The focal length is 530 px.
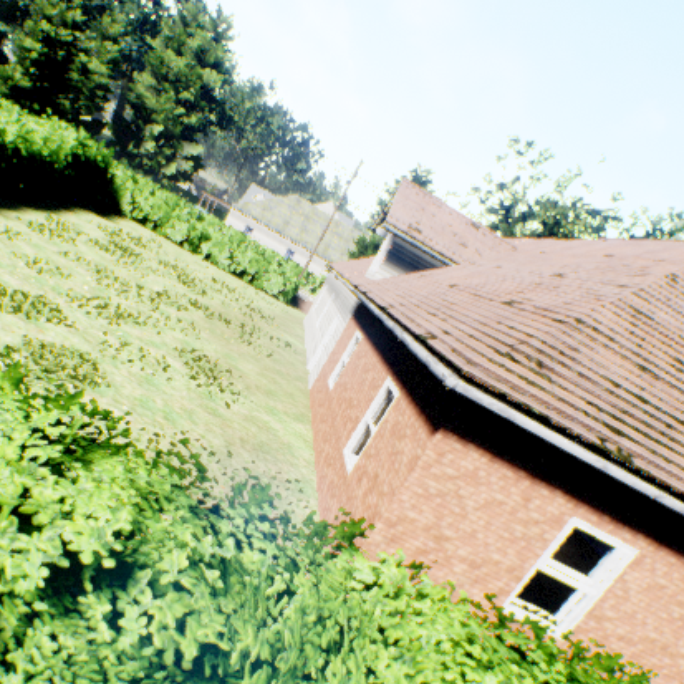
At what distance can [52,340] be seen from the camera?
31.8 feet

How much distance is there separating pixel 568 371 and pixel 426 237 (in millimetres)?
10846

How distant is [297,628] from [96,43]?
3217 inches

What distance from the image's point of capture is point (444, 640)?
2998 mm

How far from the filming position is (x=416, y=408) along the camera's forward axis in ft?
24.2

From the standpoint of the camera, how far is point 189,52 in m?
76.5

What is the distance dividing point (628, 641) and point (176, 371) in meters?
9.59

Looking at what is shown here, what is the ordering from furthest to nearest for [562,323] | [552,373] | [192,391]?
[192,391] > [562,323] > [552,373]

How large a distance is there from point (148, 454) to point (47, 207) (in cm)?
1835

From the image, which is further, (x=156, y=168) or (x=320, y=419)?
(x=156, y=168)

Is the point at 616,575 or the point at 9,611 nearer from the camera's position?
the point at 9,611

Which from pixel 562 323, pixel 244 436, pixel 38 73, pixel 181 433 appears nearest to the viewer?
pixel 562 323

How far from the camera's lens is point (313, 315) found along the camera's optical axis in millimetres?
27175

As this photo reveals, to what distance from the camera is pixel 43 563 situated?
254 centimetres

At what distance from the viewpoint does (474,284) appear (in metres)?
12.5

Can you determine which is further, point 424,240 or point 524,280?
point 424,240

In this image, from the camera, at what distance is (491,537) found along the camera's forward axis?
261 inches

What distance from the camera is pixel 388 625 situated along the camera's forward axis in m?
3.01

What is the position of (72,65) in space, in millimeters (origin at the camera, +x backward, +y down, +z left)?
(-64366, -31925, 31944)

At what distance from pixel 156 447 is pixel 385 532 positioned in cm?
381

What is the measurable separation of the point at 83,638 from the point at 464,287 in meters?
10.8

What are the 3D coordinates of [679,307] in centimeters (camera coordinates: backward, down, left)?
(-900, -46, -523)

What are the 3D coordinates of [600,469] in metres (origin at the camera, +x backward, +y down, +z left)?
(-6.12, 1.47, -2.88)
